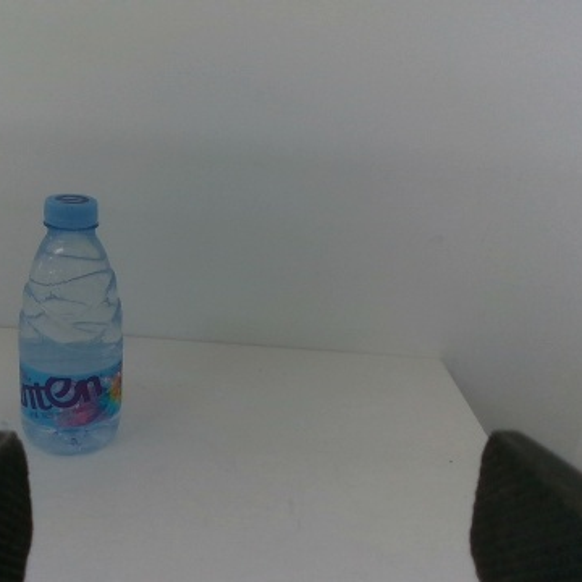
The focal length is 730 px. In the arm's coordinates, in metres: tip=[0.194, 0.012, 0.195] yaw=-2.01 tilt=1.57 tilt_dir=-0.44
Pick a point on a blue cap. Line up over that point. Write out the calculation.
Blue cap: at (70, 209)
Going straight down, the gripper lands: below the image
Offset right in the image: about -0.087 m
Offset up in the image: about 0.320 m
Image right, in the arm's axes = (cos(yaw), sin(yaw)) = (cos(-2.01), sin(-2.01)) = (-0.425, -0.905)
Image up, in the arm's axes = (-sin(yaw), cos(yaw)) = (0.905, -0.425)
Move = offset right * image right + offset up * image up = -0.087 * (-0.425, -0.905) + 0.320 * (0.905, -0.425) = (0.327, -0.057) m
Goal = tip + move = (0.194, 0.012) + (0.327, -0.057) = (0.521, -0.045) m
Distance to move = sqrt(0.327^2 + (-0.057)^2) = 0.332 m
Lined up before moving (within 0.02 m)? 0.332 >= 0.02, so no
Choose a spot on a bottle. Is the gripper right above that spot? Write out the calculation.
Bottle: at (70, 325)
Going straight down, the gripper lands: below the image
Offset right in the image: about -0.082 m
Offset up in the image: about 0.308 m
Image right, in the arm's axes = (cos(yaw), sin(yaw)) = (cos(-2.01), sin(-2.01)) = (-0.425, -0.905)
Image up, in the arm's axes = (-sin(yaw), cos(yaw)) = (0.905, -0.425)
Move = offset right * image right + offset up * image up = -0.082 * (-0.425, -0.905) + 0.308 * (0.905, -0.425) = (0.314, -0.057) m
Goal = tip + move = (0.194, 0.012) + (0.314, -0.057) = (0.508, -0.045) m
Distance to move = sqrt(0.314^2 + (-0.057)^2) = 0.319 m
Lined up (within 0.02 m)? 0.319 >= 0.02, so no
